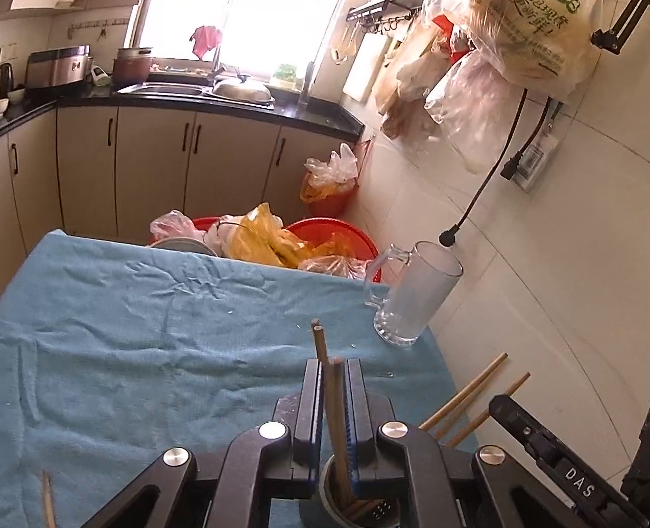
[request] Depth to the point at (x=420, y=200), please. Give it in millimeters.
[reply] 807 millimeters
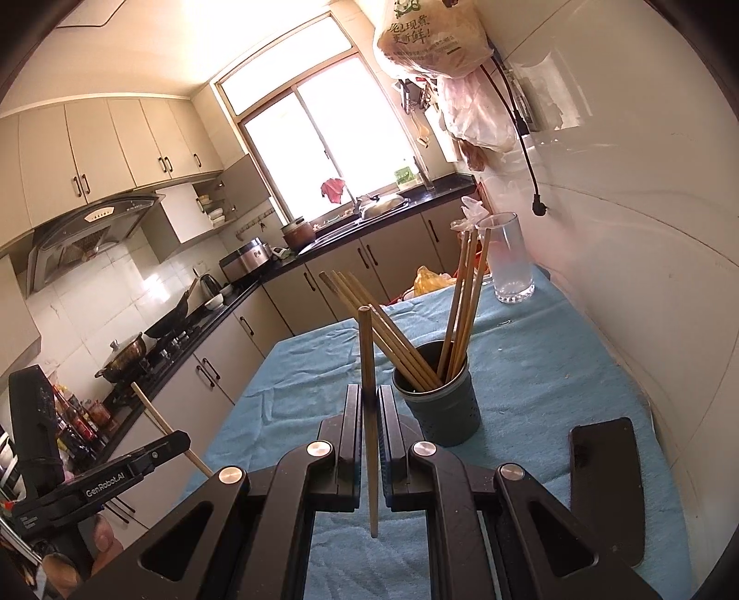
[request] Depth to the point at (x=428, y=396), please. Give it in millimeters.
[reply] 253 millimeters
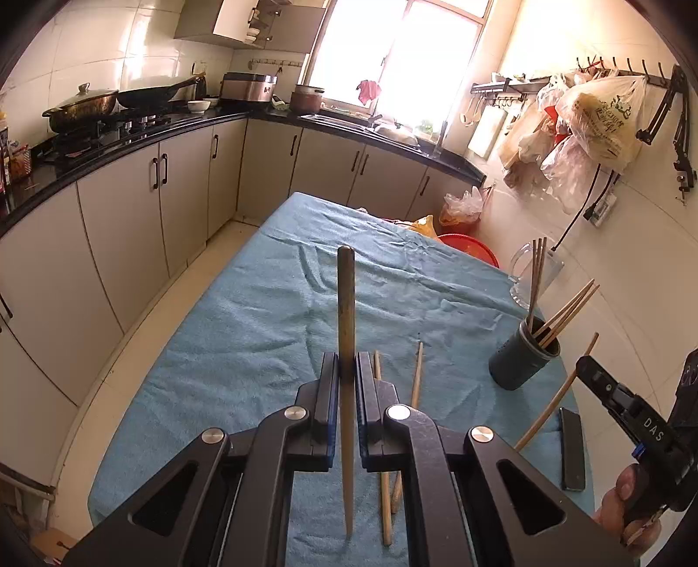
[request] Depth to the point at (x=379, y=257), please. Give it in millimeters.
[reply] 511 millimeters
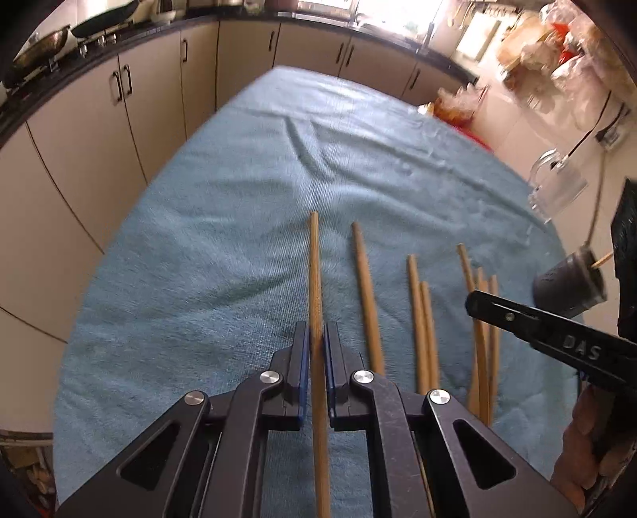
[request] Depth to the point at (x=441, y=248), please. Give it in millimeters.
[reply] 207 millimeters
